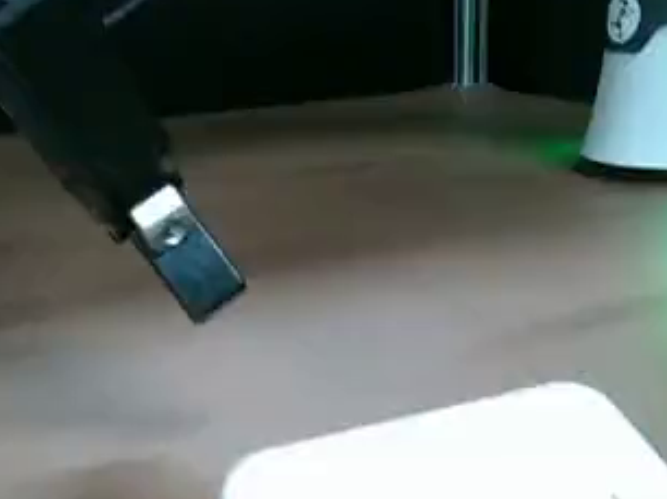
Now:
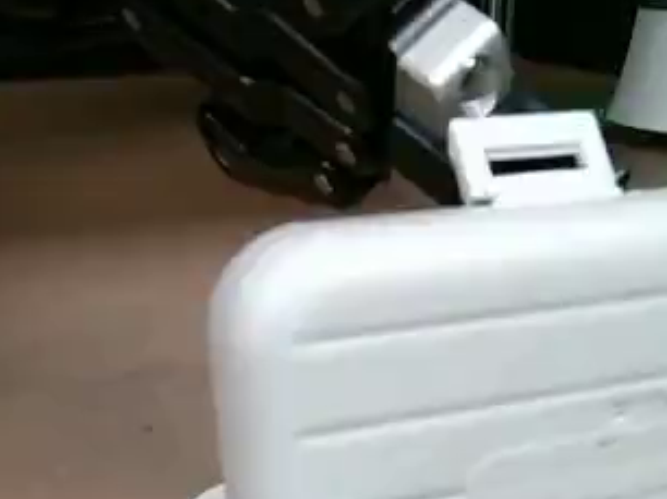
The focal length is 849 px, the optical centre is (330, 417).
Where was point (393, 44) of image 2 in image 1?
moved
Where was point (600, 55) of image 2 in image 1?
[578, 88]
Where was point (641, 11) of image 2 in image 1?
[608, 54]
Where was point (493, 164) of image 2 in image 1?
moved
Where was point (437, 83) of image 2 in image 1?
moved
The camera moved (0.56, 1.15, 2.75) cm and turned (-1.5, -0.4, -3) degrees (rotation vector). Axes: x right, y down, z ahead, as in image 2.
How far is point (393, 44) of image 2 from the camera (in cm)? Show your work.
Same point in image 1: it moved, so can't triangulate
Depth ≈ 14.9 cm
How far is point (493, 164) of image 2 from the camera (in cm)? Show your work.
Same point in image 1: it moved, so can't triangulate
Depth ≈ 13.1 cm
